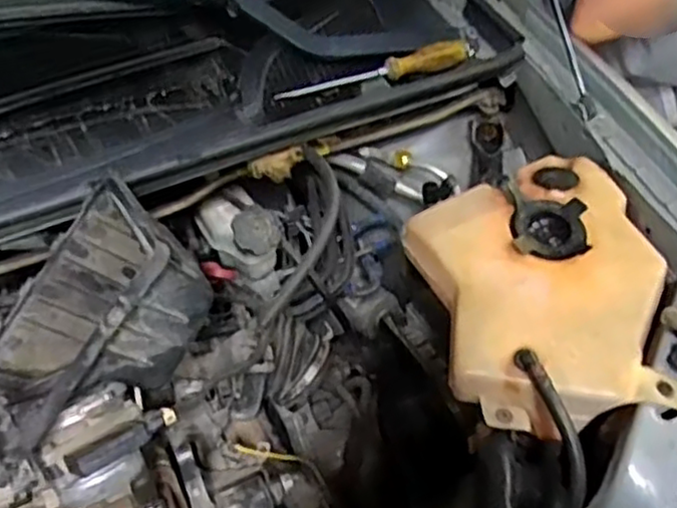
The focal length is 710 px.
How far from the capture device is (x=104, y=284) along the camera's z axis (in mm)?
733

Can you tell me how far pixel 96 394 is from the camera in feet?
2.079

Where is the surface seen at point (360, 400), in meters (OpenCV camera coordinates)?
(0.031, 0.208, 1.009)

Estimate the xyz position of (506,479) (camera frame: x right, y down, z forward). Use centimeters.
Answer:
(15.6, 20.9, 65.8)

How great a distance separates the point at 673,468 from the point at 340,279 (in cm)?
43.7

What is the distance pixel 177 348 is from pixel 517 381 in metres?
0.313

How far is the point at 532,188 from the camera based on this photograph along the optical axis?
0.797m

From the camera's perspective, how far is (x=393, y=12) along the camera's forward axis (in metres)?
1.019

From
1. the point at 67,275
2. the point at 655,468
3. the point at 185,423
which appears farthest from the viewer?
the point at 185,423

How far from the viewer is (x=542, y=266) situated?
731 millimetres

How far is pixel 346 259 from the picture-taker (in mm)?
922

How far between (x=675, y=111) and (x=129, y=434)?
1.016 meters

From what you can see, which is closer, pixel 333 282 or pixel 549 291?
pixel 549 291

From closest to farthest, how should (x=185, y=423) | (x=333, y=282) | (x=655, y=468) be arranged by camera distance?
(x=655, y=468)
(x=185, y=423)
(x=333, y=282)

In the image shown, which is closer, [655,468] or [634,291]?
[655,468]

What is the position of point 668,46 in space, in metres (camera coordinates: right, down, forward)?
(0.508, -0.319, 1.097)

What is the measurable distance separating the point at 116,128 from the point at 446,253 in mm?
401

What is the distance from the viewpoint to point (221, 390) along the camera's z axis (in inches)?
32.15

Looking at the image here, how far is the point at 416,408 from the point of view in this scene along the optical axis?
99.1 cm

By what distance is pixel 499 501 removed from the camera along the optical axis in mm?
642

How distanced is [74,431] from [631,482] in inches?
19.94

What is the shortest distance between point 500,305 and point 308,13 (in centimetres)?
52.2

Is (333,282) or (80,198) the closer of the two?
(80,198)
